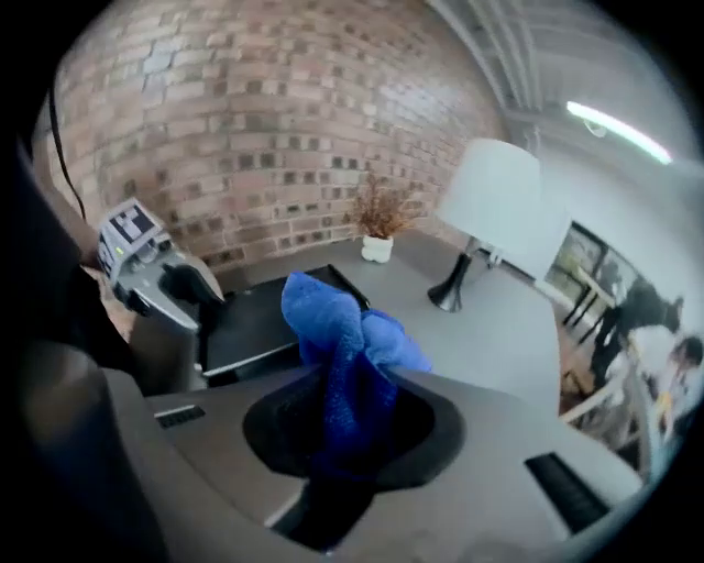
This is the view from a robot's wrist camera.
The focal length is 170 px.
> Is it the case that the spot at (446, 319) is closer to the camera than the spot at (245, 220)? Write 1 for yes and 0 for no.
1
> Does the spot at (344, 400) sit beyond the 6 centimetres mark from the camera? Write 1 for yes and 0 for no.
1
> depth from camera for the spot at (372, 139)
Around 58.6 centimetres
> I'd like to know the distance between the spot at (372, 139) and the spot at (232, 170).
Around 56.4 centimetres
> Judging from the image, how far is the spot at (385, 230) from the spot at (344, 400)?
Around 44.1 centimetres
